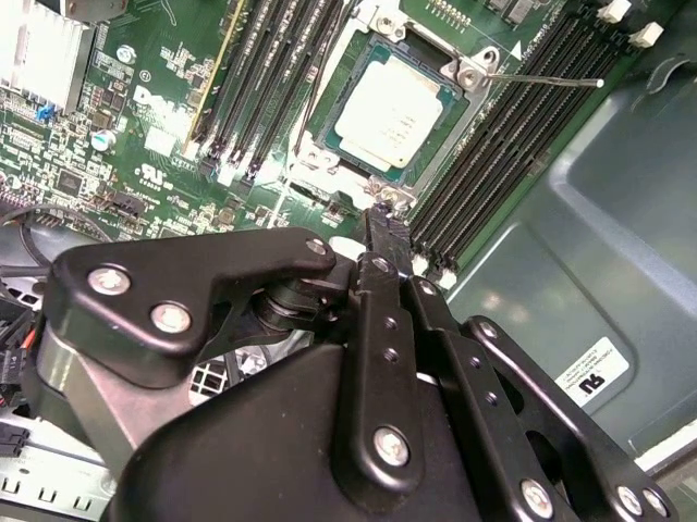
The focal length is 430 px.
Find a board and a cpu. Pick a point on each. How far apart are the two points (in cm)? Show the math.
Board: at (163, 152), depth ≈ 22.2 cm
Cpu: at (399, 103), depth ≈ 20.5 cm
Gap in the image plane ≈ 12.1 cm
Depth gap = 22.2 - 20.5 = 1.7 cm
Straight-line distance = sqrt(gap in the image plane^2 + depth gap^2) = sqrt(12.1^2 + 1.7^2) = 12.2 cm
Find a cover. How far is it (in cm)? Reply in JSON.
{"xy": [316, 157], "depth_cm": 21.9}
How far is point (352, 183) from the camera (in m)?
0.226
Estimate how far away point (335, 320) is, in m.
0.119
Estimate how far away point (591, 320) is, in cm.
16.9
